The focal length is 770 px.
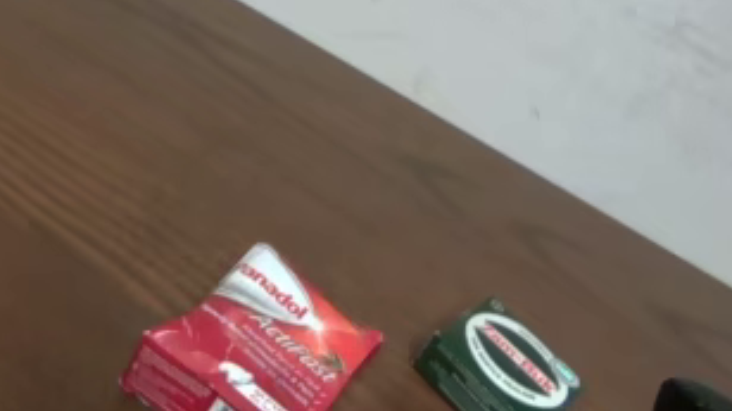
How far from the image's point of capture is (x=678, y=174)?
615 mm

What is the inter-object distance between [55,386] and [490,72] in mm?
429

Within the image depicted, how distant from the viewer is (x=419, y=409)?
37.1cm

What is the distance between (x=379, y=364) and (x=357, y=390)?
0.024 m

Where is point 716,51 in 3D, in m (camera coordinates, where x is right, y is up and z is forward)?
(0.243, 0.109, 0.569)

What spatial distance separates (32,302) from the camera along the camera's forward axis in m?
0.304

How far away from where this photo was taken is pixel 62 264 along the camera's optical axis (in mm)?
327

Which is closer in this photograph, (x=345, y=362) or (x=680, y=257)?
(x=345, y=362)

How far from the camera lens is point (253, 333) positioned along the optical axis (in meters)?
0.298

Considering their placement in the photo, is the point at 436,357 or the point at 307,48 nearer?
the point at 436,357

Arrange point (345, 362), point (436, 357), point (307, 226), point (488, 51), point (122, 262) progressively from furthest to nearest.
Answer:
point (488, 51)
point (307, 226)
point (436, 357)
point (122, 262)
point (345, 362)

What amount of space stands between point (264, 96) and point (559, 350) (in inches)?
9.73

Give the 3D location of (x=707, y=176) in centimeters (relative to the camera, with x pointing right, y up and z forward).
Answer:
(25.1, 2.3, 61.1)

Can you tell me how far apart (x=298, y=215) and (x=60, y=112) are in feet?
0.474

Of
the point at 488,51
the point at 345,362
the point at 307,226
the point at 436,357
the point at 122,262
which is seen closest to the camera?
the point at 345,362

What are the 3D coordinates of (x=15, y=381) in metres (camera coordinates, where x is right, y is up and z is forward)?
(-0.129, -0.065, 0.275)

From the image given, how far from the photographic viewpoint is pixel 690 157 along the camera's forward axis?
0.607m

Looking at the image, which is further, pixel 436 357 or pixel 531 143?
pixel 531 143

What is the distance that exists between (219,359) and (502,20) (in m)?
0.399

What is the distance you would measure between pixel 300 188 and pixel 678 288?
30.5 centimetres

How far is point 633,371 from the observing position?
1.591 ft

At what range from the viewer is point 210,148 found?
0.451m

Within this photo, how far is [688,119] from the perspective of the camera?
59.5 cm
